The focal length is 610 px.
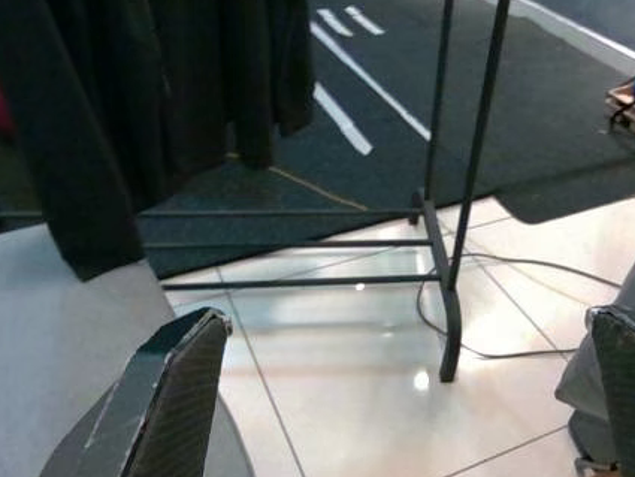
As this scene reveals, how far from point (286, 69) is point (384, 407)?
56.3 centimetres

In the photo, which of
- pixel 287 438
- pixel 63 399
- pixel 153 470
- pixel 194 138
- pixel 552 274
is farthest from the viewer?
pixel 552 274

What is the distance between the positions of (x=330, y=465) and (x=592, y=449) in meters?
0.412

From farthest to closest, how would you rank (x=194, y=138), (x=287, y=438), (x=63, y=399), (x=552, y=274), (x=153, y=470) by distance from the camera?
(x=552, y=274) → (x=287, y=438) → (x=194, y=138) → (x=63, y=399) → (x=153, y=470)

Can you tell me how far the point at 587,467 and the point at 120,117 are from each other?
833 millimetres

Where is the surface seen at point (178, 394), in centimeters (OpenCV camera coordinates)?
(-1.9, 2.2, 8.7)

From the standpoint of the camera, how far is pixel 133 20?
2.159 feet

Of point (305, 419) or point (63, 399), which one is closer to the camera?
point (63, 399)

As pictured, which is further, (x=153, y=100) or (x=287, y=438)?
(x=287, y=438)

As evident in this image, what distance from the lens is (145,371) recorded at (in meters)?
0.087

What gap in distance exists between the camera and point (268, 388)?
3.500 ft

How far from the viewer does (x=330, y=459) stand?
952 mm

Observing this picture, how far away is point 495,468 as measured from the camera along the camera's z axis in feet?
3.028

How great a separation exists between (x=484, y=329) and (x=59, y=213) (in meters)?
0.765

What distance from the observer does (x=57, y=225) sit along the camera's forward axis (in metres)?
0.739

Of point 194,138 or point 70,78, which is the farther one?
point 194,138

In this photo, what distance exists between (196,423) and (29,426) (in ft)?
1.989

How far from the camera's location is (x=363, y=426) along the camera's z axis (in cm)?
99.3

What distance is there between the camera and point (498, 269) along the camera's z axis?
1.269 m

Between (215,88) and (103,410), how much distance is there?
2.428 ft

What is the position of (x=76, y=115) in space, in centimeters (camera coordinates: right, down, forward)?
(-25.0, -12.7, 66.7)

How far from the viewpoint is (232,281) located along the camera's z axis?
1.235 m

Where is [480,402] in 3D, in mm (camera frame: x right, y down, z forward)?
(278, 281, 1017)
